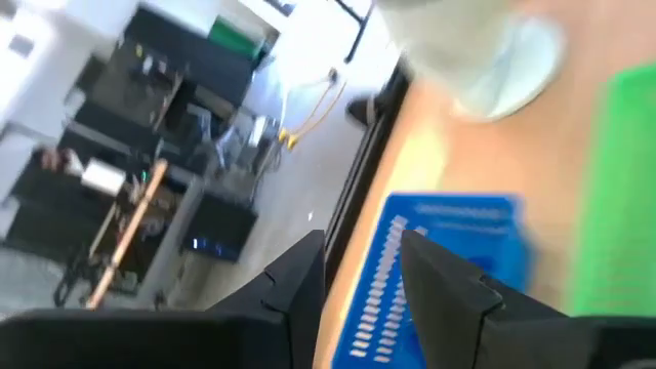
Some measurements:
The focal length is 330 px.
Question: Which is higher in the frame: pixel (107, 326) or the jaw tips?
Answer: the jaw tips

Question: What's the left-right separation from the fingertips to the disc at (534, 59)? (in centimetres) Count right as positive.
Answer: +16.3

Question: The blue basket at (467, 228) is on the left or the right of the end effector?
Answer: right

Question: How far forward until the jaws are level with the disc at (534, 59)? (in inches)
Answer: 8.1

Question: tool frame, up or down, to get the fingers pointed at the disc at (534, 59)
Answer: up

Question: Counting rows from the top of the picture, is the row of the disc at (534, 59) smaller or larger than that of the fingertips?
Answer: smaller

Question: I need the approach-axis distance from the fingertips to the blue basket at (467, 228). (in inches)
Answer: 5.5

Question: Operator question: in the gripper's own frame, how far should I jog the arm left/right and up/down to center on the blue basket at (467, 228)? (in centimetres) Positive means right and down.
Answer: +9.8, +6.4

